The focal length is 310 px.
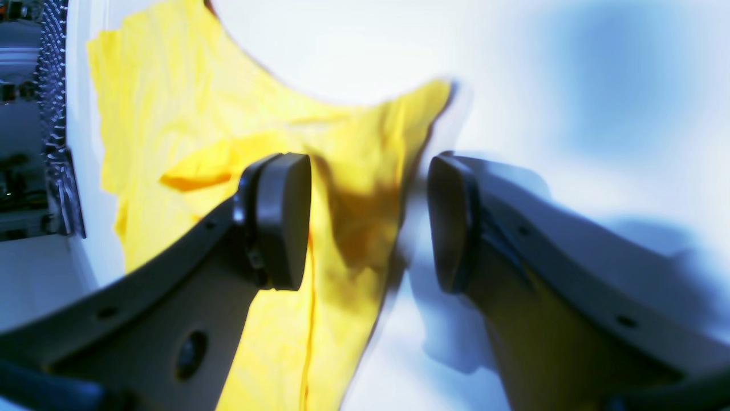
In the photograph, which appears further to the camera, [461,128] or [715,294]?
[461,128]

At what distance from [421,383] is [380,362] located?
23 mm

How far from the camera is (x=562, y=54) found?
0.308 feet

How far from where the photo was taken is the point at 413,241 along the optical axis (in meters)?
0.136

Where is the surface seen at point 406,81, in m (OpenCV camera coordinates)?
(0.017, -0.051, 0.128)

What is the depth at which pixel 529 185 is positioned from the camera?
10.5 centimetres

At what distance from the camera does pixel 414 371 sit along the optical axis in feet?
0.475

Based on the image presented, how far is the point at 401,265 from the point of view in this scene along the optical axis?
0.141m

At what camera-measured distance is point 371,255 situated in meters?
0.139

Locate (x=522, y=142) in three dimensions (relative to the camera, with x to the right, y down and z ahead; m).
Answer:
(0.053, -0.021, 0.105)

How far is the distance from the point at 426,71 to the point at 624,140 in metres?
0.069

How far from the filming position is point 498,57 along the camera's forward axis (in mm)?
105

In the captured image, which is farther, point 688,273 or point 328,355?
point 328,355

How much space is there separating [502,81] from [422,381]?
13.0 centimetres

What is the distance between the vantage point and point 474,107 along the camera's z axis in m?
0.113

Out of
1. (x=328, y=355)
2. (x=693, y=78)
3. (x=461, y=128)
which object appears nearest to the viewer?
(x=693, y=78)

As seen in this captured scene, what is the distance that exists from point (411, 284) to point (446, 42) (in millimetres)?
99

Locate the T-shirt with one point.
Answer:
(188, 114)
